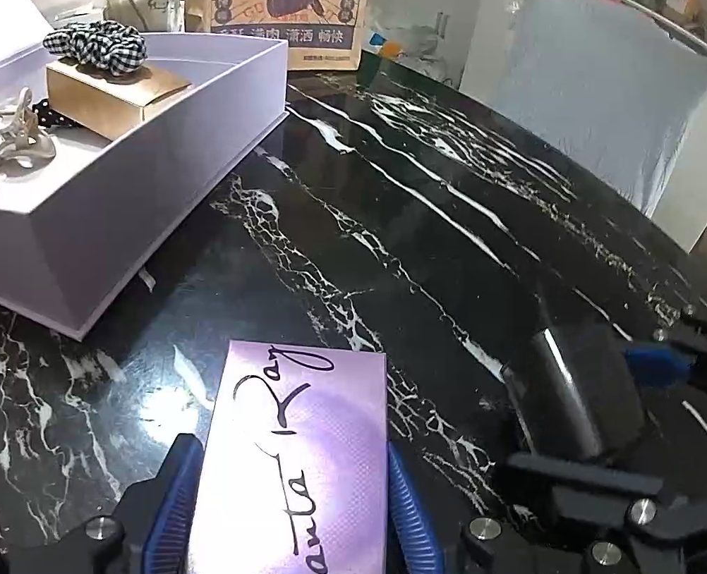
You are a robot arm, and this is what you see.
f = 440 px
<question>Depth of pixel x=130, y=216 from the viewer? In mm, please.</question>
<answer>About 152 millimeters</answer>
<question>dist pixel x=130, y=216 to pixel x=36, y=34? In mm, please.</question>
<answer>About 281 millimeters</answer>
<question>Is pixel x=36, y=34 further away from the camera than pixel x=61, y=230?</question>
<answer>Yes</answer>
<question>Which one is farther, camera-wise: pixel x=465, y=87 or pixel x=477, y=177?</question>
<answer>Pixel x=465, y=87</answer>
<question>At what distance from the camera does pixel x=371, y=99 appear? In mm, please.</question>
<answer>About 346 millimeters</answer>
